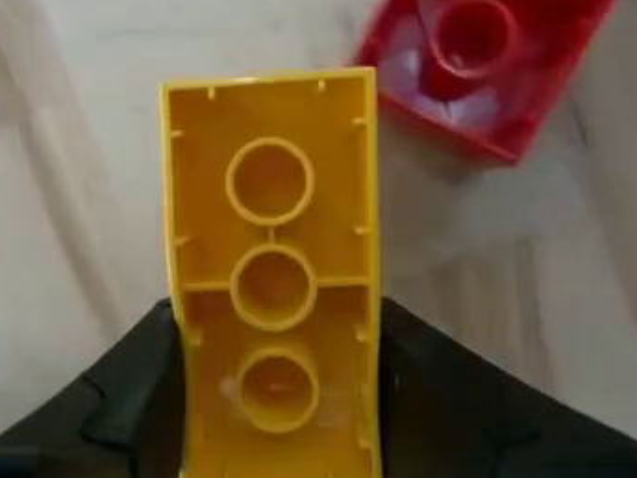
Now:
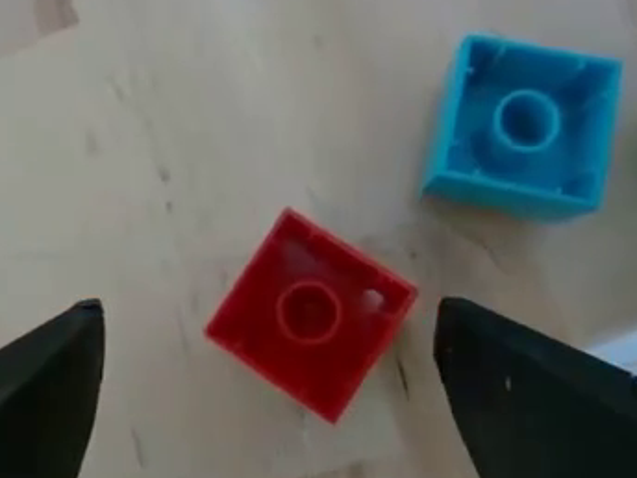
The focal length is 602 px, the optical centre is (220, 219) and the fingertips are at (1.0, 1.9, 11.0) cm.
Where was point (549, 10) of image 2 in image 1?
out of view
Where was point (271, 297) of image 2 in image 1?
[420, 25]
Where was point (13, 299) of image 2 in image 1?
[107, 87]
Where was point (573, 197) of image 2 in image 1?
out of view
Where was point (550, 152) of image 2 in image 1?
out of view
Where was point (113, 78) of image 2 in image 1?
out of view
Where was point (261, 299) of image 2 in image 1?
[410, 25]
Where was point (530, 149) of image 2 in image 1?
out of view
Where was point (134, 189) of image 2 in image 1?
out of view
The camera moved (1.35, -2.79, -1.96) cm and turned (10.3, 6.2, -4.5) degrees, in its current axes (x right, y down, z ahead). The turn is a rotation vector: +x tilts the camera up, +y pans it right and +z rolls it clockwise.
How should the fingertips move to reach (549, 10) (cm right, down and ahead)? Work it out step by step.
Match in image 1: out of view, so can't triangulate
Estimated depth ≈ 14.8 cm
Right of the camera = (x - centre x) × depth / focal length = (549 - 220) × 14.8 / 602 = 8.1 cm
Down from the camera = (y - centre y) × depth / focal length = (10 - 219) × 14.8 / 602 = -5.1 cm
From the fingertips = (right, down, depth) - fingertips = (8.1, -5.1, 14.8) - (1.0, 1.9, 11.0) = (7.1, -7.0, 3.8) cm
If I closed now, would that point be between the fingertips? no
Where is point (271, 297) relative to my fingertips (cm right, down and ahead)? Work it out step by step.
Match in image 1: (420, 25)
Lens distortion: small
Without the rotation = (420, 25) rotated by (-10.3, -6.2, 4.5) degrees = (353, 155)
Parallax in y = 155 - 297 = -142 px
Pixels from centre = 155 - 219 = -64 px
Depth = (focal length × move down - pixels from centre × move ahead) / parallax = (602 × (-2.79) - (-64) × (-1.96)) / (-142) = (-1679.58 - 125.44) / (-142) = -1805.02 / (-142) = 12.7 cm
Right of the camera = (x - centre x) × depth / focal length = (271 - 220) × 12.7 / 602 = 1.1 cm
Down from the camera = (y - centre y) × depth / focal length = (297 - 219) × 12.7 / 602 = 1.6 cm
From the fingertips = (right, down, depth) - fingertips = (1.1, 1.6, 12.7) - (1.0, 1.9, 11.0) = (0.1, -0.3, 1.7) cm
If I closed now, would that point be between the fingertips? no
